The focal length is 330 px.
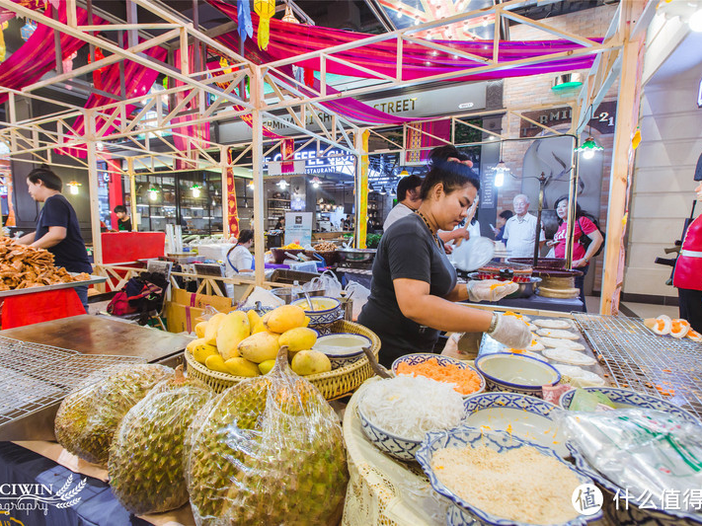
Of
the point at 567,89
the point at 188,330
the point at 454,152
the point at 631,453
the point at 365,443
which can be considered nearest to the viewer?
the point at 631,453

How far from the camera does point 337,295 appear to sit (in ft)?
7.42

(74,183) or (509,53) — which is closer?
(509,53)

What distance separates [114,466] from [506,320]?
1.50 metres

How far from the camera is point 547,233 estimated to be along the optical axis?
8.08 meters

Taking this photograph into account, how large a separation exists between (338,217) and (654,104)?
12.5 meters

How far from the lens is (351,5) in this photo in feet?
23.6

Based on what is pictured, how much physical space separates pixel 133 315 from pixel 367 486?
4.97m

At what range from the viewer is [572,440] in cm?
63

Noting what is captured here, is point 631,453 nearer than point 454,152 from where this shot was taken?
Yes

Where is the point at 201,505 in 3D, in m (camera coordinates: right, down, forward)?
(-0.33, 0.53, 0.71)

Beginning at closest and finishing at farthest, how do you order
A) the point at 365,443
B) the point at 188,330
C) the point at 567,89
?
the point at 365,443 < the point at 188,330 < the point at 567,89

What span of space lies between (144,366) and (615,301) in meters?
3.51

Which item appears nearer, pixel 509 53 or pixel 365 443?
pixel 365 443

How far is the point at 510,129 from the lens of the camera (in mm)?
8335

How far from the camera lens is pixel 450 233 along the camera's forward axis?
397 centimetres

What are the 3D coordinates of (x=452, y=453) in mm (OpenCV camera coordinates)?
(200, 376, 652)

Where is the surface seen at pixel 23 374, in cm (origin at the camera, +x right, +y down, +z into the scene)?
(-123, 42, 121)

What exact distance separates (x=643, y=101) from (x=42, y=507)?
385 inches

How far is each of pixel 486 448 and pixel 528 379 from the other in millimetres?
669

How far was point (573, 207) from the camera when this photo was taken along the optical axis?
487 cm

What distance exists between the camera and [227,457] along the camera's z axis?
2.31 feet

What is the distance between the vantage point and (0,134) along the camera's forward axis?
718 centimetres
